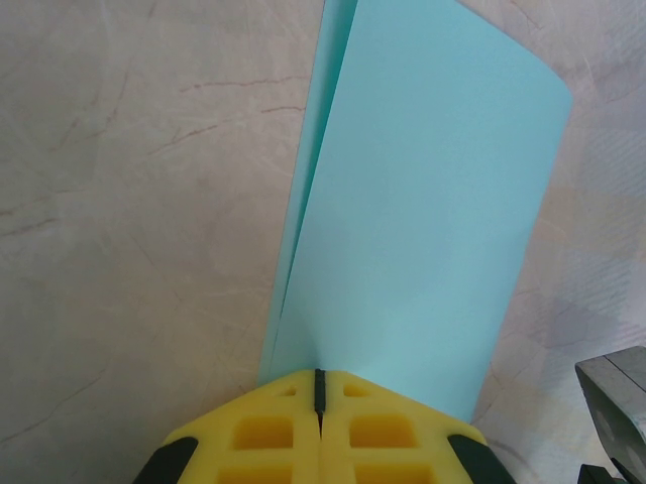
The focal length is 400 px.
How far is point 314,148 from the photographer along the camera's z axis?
0.08 meters

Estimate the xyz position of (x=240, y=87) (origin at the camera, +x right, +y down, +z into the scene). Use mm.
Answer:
(-13, -26, 66)

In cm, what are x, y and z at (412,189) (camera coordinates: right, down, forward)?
(2.4, -1.4, 9.9)

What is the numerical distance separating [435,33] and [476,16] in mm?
18

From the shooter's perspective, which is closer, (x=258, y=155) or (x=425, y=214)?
(x=258, y=155)

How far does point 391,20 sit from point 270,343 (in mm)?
73

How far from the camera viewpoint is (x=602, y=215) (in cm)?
19.6

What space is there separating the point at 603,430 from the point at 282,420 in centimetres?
13.7

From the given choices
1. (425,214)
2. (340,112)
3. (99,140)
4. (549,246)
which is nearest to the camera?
(99,140)

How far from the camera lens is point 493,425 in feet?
0.56

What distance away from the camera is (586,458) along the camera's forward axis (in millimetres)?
301

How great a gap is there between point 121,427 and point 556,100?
15.8 centimetres

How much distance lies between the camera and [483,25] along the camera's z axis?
0.337 ft

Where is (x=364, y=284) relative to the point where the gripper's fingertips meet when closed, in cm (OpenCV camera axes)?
(1.1, -2.5, 0.3)

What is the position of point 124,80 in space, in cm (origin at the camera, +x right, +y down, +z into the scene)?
(-2.7, -2.3, 5.6)

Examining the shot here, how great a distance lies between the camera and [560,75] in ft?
0.45

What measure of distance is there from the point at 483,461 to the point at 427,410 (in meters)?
0.01

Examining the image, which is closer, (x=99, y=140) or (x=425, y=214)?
(x=99, y=140)

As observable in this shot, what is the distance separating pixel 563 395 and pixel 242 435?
229 mm

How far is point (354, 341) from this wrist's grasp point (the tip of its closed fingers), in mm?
15

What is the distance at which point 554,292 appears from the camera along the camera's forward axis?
179mm

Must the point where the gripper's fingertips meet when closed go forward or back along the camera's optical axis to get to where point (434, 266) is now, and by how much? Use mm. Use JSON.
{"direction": "forward", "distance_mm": 19}

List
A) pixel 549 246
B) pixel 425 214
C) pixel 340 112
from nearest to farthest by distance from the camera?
pixel 340 112
pixel 425 214
pixel 549 246

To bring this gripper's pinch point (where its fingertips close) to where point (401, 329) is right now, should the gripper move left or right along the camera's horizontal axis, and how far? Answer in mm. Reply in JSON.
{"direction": "right", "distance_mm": 22}

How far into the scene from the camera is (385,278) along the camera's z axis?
3.95 inches

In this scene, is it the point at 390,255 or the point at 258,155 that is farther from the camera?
the point at 390,255

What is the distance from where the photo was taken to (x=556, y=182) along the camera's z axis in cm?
15.3
